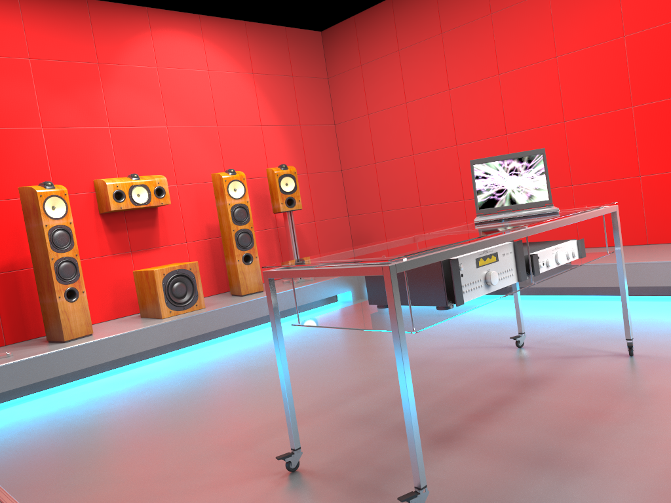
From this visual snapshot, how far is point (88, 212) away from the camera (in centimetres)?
445

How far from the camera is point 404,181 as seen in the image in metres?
5.74

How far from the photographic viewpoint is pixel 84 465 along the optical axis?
2.26m

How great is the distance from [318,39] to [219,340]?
353cm

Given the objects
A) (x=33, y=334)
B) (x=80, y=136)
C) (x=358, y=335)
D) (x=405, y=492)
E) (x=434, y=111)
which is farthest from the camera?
(x=434, y=111)

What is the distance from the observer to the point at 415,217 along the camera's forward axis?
5.71 metres

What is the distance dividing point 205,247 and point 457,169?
7.76ft

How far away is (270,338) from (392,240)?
2140 mm

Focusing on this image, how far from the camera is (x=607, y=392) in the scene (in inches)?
86.8

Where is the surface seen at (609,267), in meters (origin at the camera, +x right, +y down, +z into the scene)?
(1.72, 0.10, 3.66)

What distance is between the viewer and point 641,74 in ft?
13.4

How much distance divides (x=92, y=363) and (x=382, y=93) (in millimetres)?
3689

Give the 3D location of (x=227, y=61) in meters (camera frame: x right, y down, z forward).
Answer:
(-1.00, -1.76, 5.39)

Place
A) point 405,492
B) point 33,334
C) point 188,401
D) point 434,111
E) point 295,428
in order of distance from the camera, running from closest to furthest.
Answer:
point 405,492 < point 295,428 < point 188,401 < point 33,334 < point 434,111

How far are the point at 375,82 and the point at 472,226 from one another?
3.80m

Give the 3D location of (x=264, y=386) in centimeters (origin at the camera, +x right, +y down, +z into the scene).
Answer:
(-36, 69, 298)

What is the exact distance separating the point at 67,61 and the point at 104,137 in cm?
61

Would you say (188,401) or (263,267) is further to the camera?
(188,401)

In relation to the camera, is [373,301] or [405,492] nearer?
[405,492]

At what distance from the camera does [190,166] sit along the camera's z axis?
16.6ft

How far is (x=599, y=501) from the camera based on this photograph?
1489 mm

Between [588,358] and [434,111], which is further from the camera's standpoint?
[434,111]

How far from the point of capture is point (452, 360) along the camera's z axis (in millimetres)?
2932
